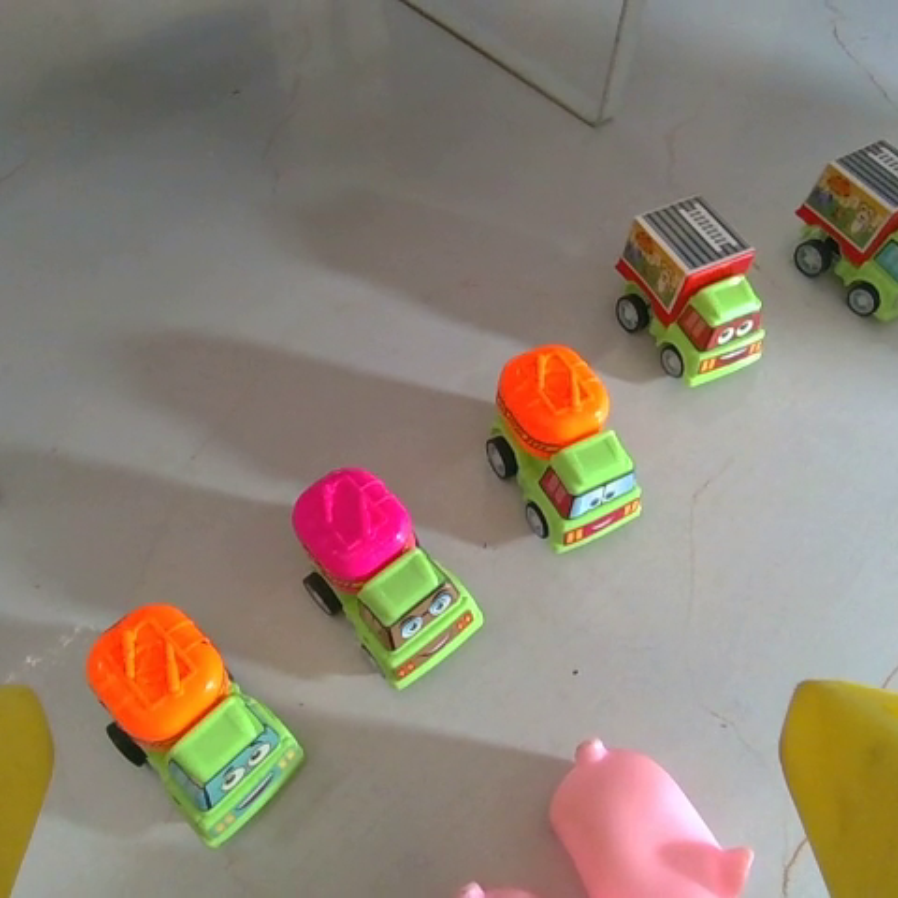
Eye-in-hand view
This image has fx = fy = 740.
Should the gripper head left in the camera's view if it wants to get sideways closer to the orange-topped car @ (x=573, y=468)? no
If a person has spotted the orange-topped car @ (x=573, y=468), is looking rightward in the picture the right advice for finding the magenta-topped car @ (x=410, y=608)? no
